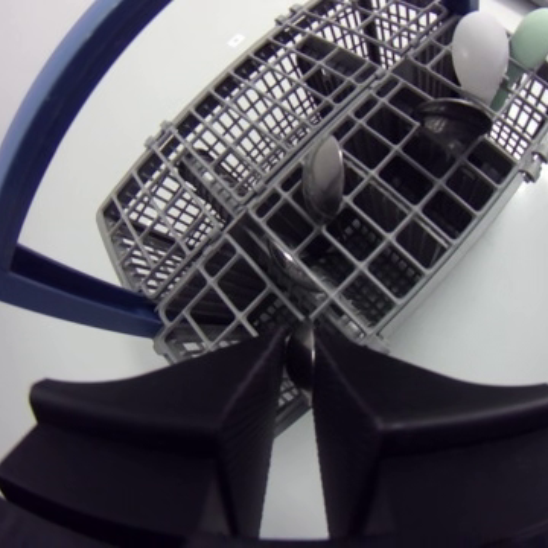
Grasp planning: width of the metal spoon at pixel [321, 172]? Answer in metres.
0.014 m
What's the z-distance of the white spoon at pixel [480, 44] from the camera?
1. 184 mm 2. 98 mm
2
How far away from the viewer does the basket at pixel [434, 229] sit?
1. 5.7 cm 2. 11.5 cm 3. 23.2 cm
2
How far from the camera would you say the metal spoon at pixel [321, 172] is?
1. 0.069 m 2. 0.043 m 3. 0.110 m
3
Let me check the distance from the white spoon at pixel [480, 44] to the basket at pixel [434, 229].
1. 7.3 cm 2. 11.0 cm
1
